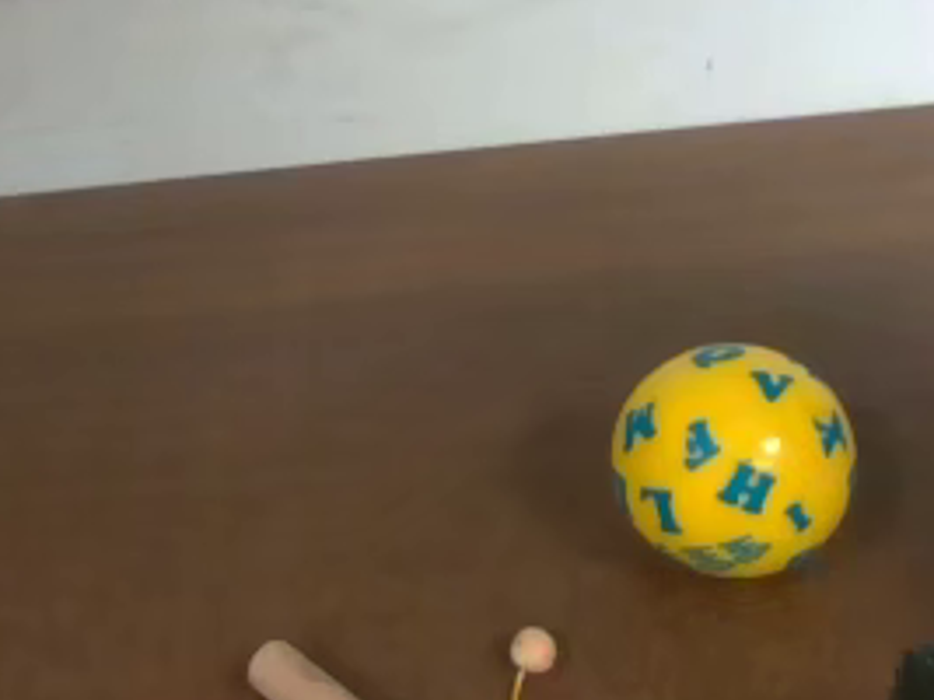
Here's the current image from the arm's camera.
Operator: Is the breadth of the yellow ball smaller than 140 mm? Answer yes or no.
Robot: Yes.
